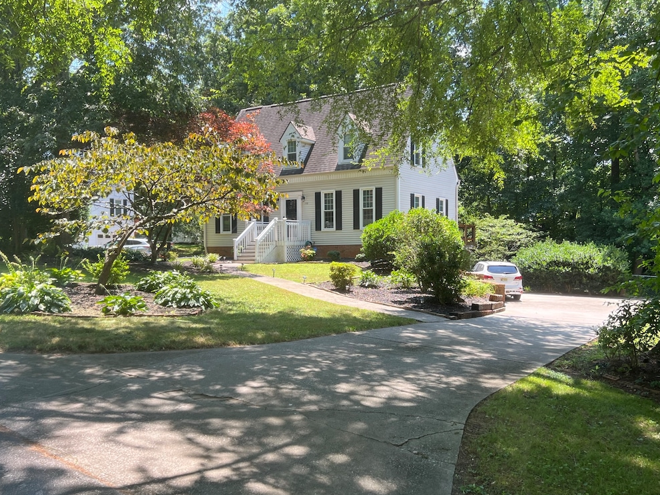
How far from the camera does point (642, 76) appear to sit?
82.8 feet

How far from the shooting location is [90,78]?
61.1 ft

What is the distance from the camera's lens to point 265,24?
36.3ft

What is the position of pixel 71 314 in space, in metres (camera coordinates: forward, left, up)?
(10.57, 5.26, -1.36)

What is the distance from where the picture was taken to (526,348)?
9007 mm

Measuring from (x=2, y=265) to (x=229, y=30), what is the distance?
19.7m

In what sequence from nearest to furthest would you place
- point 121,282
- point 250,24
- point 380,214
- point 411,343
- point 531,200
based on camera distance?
point 411,343
point 250,24
point 121,282
point 380,214
point 531,200

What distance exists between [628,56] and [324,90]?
23.5 feet

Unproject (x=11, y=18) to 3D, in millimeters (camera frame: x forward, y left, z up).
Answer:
(10551, 6384, 4594)

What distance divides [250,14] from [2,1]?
4583 mm

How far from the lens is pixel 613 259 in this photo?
2262cm

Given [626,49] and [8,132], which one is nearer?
[626,49]

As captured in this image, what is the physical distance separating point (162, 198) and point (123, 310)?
329 centimetres

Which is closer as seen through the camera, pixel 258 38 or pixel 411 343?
pixel 411 343

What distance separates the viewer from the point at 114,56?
41.4 feet

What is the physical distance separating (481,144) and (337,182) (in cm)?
1614

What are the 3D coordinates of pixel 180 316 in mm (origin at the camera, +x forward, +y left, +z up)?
(10925, 3168, -1455)

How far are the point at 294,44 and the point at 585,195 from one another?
2693 cm

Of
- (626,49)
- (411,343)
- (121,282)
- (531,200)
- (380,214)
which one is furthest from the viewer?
(531,200)

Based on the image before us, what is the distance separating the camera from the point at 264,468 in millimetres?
3950

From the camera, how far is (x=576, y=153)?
3246cm

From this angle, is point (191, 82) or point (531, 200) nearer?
point (191, 82)

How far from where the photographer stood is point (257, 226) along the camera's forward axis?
2790 centimetres
